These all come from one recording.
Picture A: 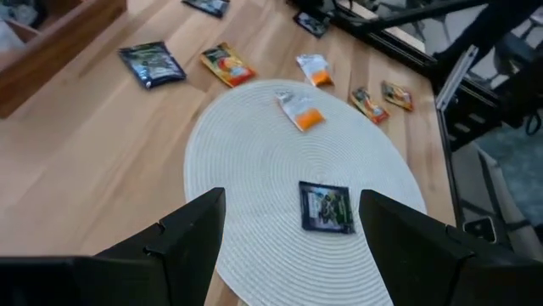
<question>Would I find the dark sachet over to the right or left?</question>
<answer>left</answer>
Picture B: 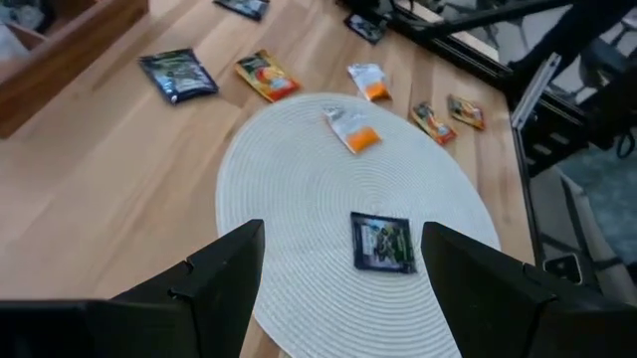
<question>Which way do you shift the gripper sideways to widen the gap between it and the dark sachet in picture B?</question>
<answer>right</answer>
